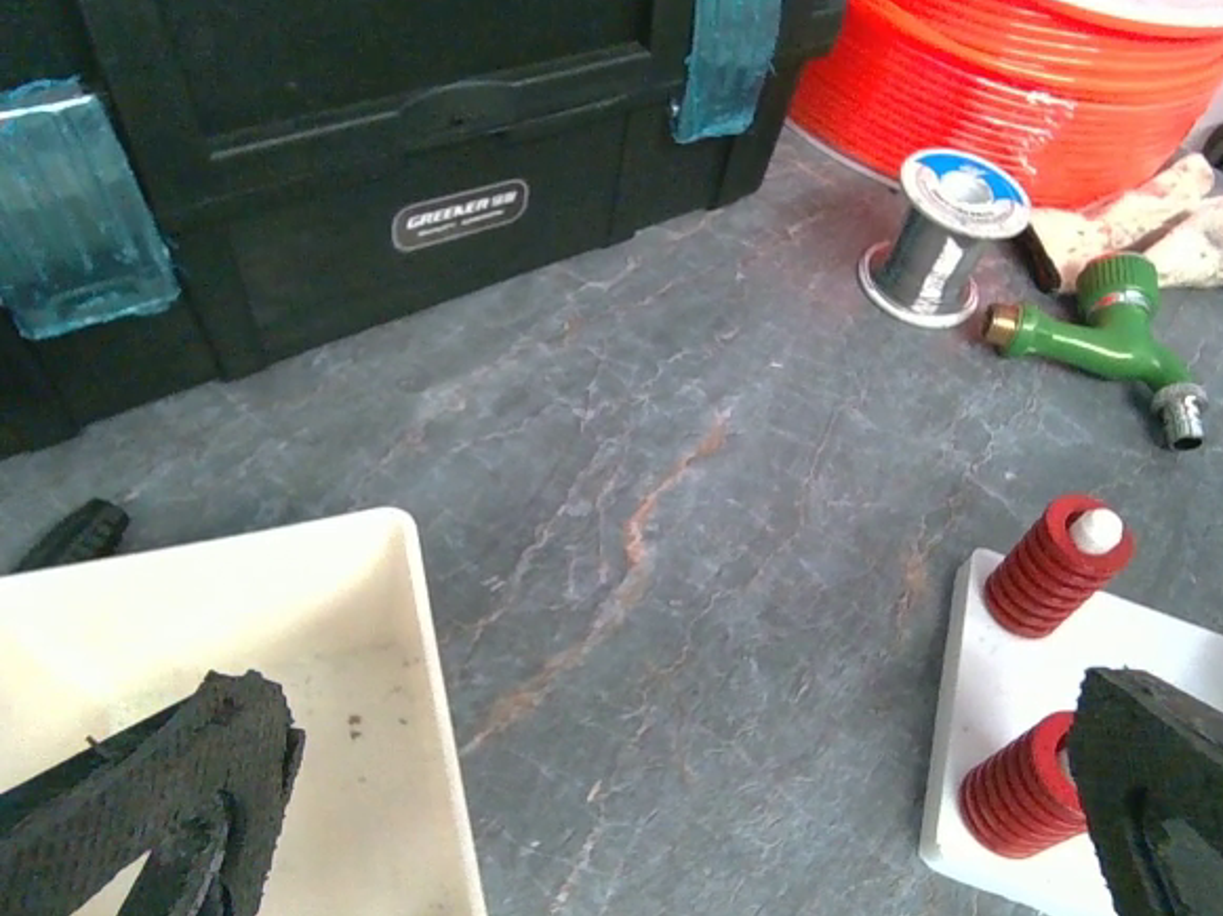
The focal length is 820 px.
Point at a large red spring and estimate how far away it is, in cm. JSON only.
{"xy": [1068, 552], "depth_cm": 27.4}
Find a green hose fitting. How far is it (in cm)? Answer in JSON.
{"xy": [1120, 283], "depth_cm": 43.0}
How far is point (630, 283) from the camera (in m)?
0.415
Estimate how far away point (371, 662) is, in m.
0.275
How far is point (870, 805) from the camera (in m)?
0.276
